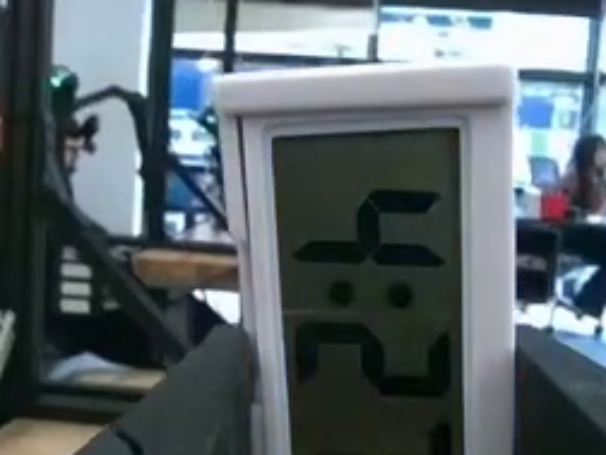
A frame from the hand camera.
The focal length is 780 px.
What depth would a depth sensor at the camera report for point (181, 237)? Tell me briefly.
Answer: Somewhere near 203 centimeters.
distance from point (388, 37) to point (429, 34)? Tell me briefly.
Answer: I'd say 22 centimeters.
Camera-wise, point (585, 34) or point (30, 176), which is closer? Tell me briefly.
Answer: Closer: point (30, 176)
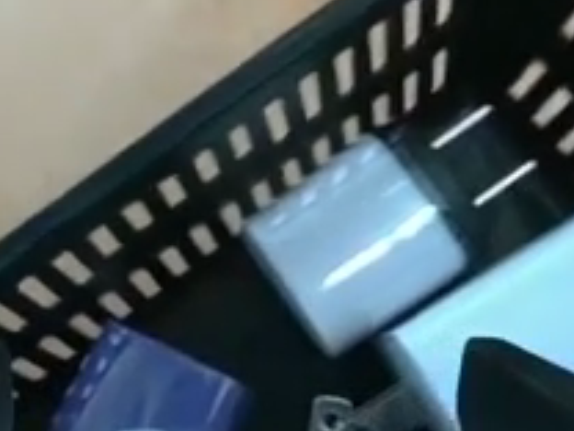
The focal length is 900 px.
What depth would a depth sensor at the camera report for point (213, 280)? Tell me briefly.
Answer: Somewhere near 18 centimeters.
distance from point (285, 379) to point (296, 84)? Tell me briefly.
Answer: I'd say 6 centimeters.
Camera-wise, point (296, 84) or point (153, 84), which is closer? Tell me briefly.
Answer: Closer: point (296, 84)
